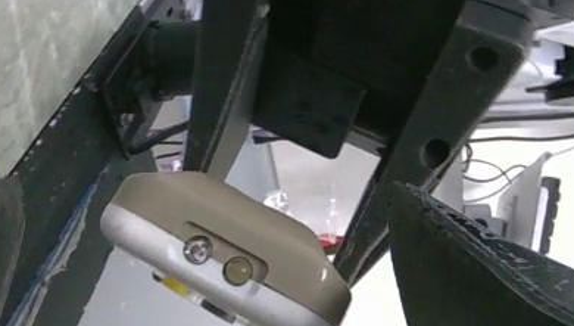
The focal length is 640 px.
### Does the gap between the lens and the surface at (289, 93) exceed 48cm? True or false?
false

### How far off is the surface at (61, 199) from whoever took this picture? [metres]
0.397m

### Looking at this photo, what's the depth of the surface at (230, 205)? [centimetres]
14.2cm

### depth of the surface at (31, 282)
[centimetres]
36.0cm

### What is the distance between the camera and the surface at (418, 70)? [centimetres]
21.0cm

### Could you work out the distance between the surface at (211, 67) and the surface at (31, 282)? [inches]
8.8in

